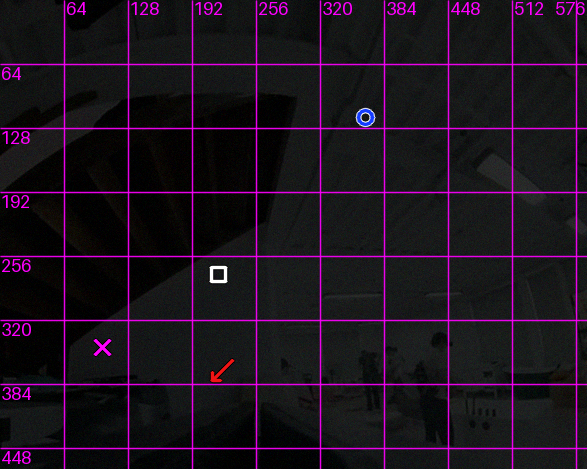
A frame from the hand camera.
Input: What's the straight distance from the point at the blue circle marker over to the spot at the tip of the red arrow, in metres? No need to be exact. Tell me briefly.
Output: Estimated: 2.1 metres.
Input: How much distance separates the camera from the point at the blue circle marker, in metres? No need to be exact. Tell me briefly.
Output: Maybe 1.5 metres.
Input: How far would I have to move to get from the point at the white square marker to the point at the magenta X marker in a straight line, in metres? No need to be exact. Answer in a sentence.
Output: That's roughly 1.2 metres.
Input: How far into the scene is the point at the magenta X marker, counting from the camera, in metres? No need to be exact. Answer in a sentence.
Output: I'd say 1.2 metres.
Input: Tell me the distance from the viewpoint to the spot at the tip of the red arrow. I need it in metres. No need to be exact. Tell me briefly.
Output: 1.4 metres, roughly.
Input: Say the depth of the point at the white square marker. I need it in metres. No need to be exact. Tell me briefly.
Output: Close to 1.8 metres.
